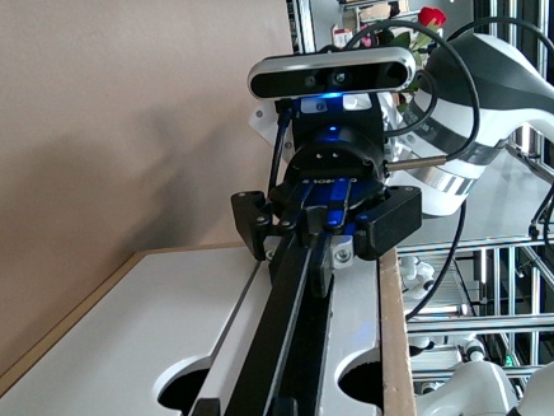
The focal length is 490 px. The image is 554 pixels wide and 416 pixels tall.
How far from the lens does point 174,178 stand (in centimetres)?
51.2

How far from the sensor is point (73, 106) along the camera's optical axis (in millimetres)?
352

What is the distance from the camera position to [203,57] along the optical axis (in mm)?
643

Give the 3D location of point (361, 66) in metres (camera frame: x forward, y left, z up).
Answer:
(0.304, -0.051, 0.085)

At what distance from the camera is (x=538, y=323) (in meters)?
1.539

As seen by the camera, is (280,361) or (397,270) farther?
(397,270)

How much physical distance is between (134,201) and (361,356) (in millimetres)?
266

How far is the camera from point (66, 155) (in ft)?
1.111

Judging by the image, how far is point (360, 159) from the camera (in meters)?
0.320

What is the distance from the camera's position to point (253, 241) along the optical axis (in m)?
0.322

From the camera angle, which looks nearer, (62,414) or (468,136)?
(62,414)

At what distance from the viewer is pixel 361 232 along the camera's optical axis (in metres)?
0.296

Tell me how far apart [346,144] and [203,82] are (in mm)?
360

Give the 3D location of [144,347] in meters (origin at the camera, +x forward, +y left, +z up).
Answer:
(0.271, 0.075, -0.079)

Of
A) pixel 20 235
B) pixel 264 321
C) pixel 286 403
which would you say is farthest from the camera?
pixel 20 235

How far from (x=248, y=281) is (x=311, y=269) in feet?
0.249

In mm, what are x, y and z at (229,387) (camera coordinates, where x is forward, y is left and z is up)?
(220, 22, -82)

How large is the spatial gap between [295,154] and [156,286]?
13.3 cm

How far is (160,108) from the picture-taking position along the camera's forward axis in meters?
0.496

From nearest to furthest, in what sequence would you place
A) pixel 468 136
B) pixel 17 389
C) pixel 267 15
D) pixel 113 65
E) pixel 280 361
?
pixel 280 361
pixel 17 389
pixel 113 65
pixel 468 136
pixel 267 15

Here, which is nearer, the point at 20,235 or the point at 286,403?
the point at 286,403

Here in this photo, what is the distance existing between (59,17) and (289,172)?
0.193 m

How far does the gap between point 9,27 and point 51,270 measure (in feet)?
0.488
